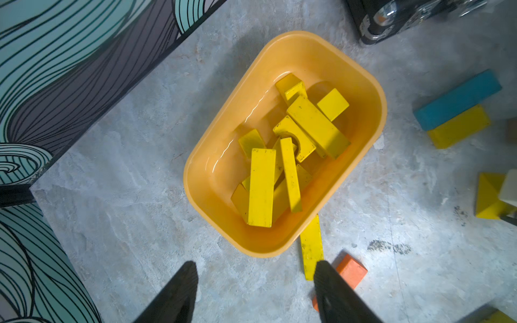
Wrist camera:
> Considering the gripper fingers open to 20 millimetres, is the short yellow brick at pixel (332, 104) too wide to fit between them?
yes
> From the viewpoint of the camera, is the short yellow brick at pixel (332, 104) to the right or left of the blue block at pixel (433, 115)?
left
> To get the yellow bar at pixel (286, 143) over to the blue block at pixel (433, 115), would it have to go right or left in the image?
right
